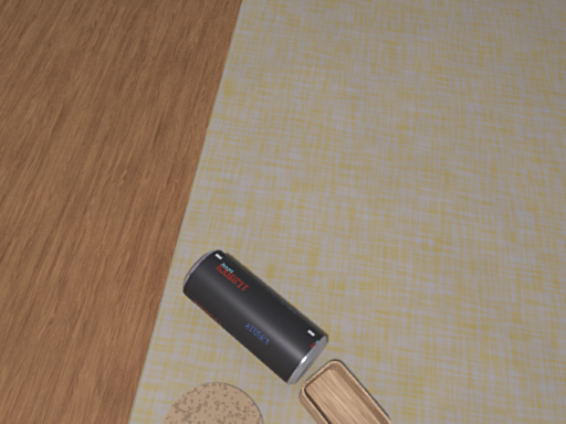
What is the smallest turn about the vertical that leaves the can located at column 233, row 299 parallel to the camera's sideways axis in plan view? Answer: Approximately 40 degrees.
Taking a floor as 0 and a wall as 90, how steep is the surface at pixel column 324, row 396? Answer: Approximately 0 degrees.
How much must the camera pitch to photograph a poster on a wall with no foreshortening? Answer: Approximately 58 degrees.
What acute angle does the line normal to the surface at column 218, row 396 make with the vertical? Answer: Approximately 0 degrees.
